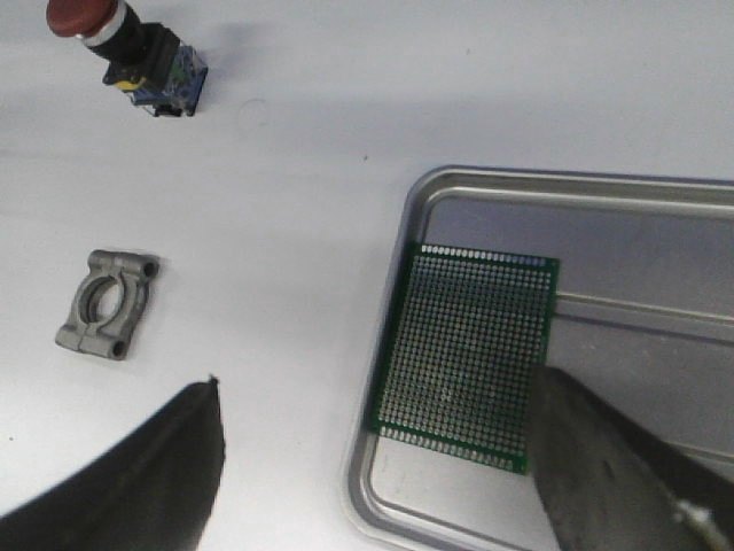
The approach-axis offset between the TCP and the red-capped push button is 7 inches.
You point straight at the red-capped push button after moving 5 inches to the left and 3 inches up.
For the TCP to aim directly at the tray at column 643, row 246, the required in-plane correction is 4 inches to the right and 0 inches up.
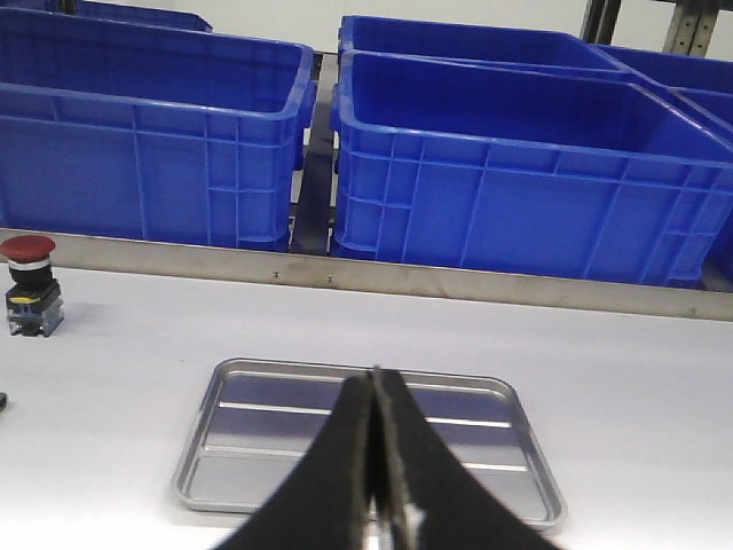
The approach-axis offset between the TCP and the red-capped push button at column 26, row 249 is 12 inches.
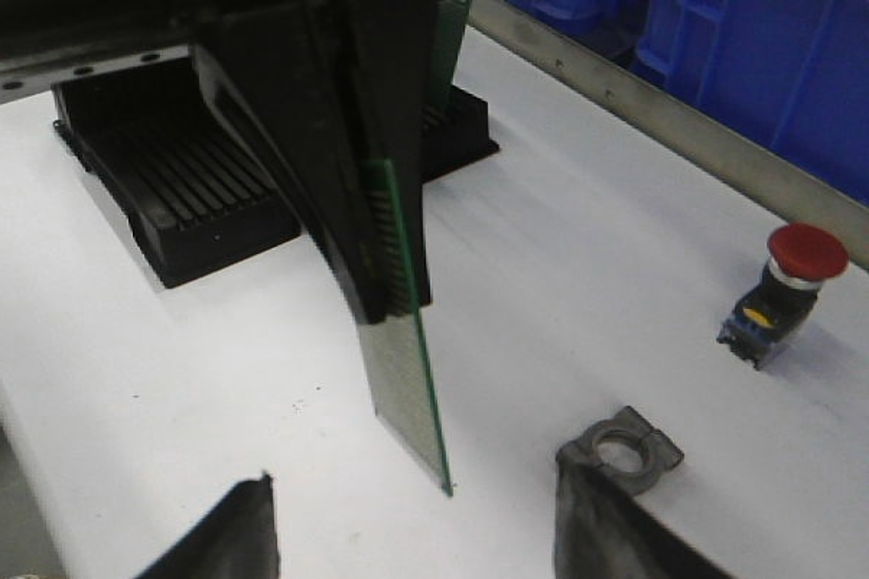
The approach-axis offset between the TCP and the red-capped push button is 10 inches.
